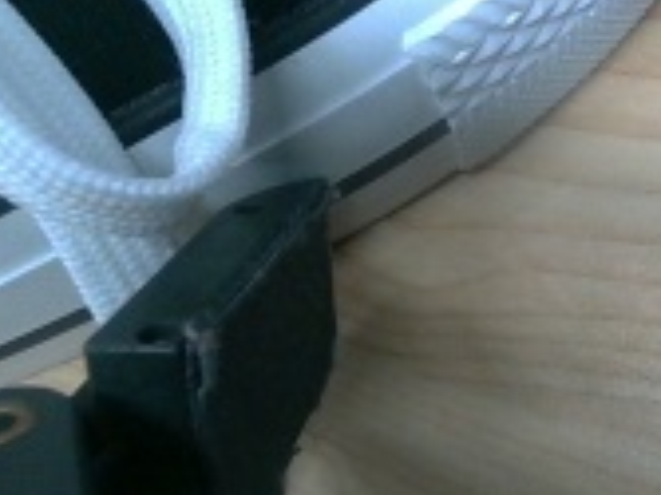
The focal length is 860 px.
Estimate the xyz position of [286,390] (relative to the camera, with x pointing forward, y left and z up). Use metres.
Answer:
(0.082, 0.003, -0.013)

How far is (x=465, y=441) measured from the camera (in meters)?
0.10

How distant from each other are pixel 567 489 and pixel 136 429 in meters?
0.05

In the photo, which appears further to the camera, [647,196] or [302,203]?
[647,196]

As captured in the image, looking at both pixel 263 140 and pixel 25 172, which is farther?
pixel 263 140

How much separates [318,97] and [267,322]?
1.15 inches

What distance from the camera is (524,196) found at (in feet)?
0.38

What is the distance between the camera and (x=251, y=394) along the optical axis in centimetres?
7.4

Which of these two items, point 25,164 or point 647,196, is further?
point 647,196

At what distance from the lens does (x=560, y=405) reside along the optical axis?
102mm

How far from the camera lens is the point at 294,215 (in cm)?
8.2

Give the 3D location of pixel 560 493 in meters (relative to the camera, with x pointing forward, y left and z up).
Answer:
(0.098, -0.027, -0.029)

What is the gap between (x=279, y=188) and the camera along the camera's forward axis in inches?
3.79

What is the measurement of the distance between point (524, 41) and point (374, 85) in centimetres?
2.0

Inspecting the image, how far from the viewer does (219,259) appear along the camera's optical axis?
0.250 feet

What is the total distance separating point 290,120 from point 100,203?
26mm

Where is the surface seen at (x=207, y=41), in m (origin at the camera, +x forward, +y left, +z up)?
(0.083, 0.011, 0.019)

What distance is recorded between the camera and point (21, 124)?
0.231 feet

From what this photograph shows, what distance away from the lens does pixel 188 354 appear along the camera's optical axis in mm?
66

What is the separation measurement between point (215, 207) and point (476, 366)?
0.04 m
